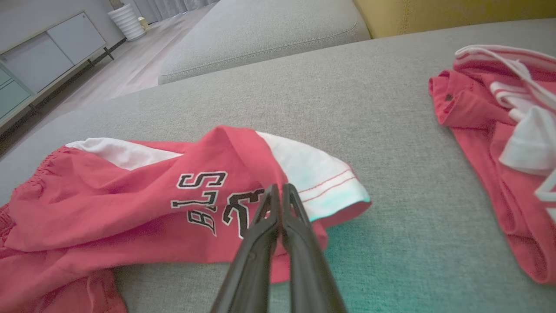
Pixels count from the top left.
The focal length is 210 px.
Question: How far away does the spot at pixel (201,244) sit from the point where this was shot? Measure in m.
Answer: Looks like 0.140 m.

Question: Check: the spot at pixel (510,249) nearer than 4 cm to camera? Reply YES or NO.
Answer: NO

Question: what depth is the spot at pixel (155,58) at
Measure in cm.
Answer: Somewhere near 191.9 cm.

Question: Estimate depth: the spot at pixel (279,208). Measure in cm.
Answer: That's 8.9 cm.

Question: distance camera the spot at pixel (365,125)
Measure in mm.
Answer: Depth: 178 mm.

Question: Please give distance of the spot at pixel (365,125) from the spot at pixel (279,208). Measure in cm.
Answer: Best guess: 12.8 cm.

